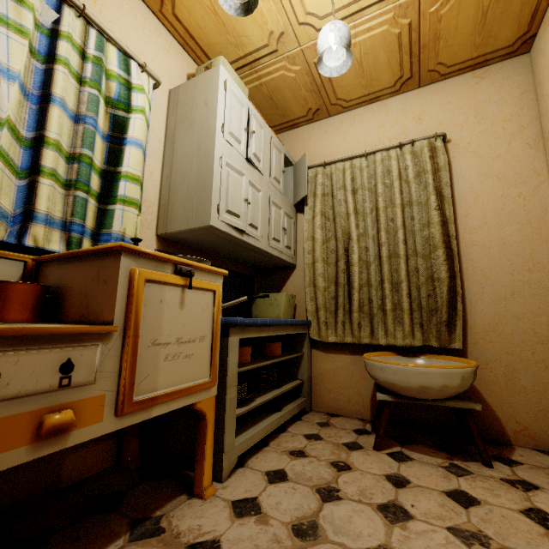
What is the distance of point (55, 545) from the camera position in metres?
0.98

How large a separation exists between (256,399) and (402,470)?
3.04 feet

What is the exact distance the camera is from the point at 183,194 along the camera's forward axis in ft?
5.88

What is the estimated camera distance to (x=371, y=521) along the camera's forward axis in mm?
1123

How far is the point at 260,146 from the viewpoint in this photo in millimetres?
2197

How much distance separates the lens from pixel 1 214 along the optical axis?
110cm

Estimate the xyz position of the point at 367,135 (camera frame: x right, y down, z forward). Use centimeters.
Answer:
(91, -136, 267)

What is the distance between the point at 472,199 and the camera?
2188mm

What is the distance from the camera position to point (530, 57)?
7.07 feet

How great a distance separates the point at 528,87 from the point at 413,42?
0.96 metres

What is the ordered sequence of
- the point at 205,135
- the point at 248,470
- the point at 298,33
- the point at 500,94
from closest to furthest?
the point at 248,470
the point at 205,135
the point at 298,33
the point at 500,94

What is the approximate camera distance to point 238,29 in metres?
2.04

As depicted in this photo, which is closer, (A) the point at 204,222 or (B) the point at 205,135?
(A) the point at 204,222

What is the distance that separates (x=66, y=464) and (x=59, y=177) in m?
1.38

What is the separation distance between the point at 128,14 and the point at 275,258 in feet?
6.35

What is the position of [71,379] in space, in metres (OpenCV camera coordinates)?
(-0.58, 0.30, 0.78)

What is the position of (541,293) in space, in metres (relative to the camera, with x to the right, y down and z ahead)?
(1.86, 0.13, 1.91)

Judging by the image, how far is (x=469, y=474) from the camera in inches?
58.4

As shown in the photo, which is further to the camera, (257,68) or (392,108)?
(392,108)

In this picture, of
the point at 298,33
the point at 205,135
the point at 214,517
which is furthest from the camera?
the point at 298,33

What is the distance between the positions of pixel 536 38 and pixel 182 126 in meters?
2.69

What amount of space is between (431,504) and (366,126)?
2886 mm

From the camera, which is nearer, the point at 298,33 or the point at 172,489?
the point at 172,489
